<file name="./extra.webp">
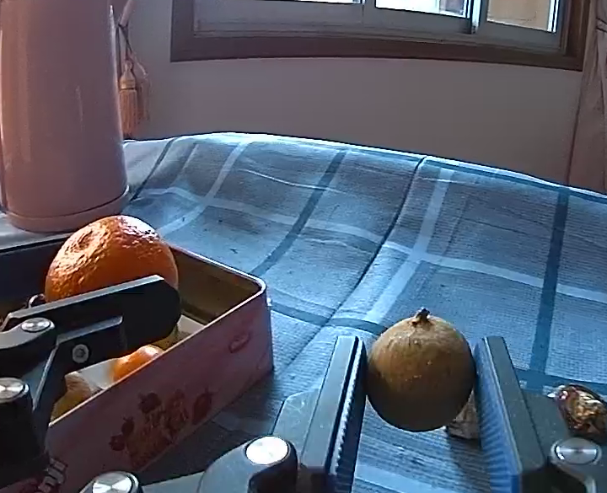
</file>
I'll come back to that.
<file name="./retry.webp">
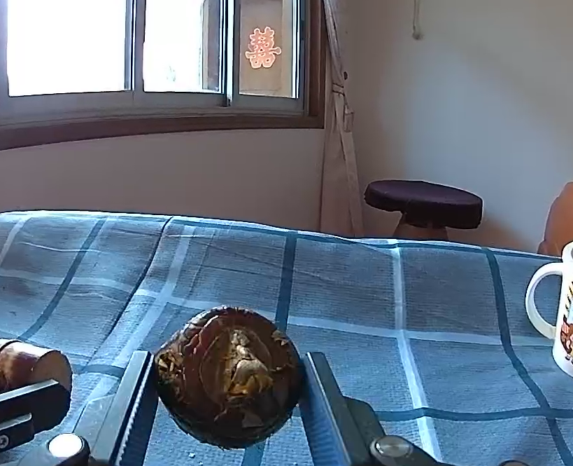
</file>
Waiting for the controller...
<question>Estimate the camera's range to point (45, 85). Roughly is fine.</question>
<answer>118 centimetres</answer>
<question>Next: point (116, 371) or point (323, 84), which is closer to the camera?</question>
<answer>point (116, 371)</answer>
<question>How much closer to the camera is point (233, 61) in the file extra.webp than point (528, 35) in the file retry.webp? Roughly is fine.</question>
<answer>63 centimetres</answer>
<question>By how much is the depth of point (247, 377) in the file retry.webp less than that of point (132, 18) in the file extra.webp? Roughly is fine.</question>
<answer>97 centimetres</answer>
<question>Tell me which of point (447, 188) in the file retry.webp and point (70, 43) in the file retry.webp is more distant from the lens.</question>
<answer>point (447, 188) in the file retry.webp</answer>
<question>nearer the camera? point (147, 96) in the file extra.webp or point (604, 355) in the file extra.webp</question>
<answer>point (604, 355) in the file extra.webp</answer>
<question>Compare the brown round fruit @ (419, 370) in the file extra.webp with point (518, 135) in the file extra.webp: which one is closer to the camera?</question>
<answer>the brown round fruit @ (419, 370) in the file extra.webp</answer>
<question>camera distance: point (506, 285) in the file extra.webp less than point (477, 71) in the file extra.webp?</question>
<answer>yep</answer>
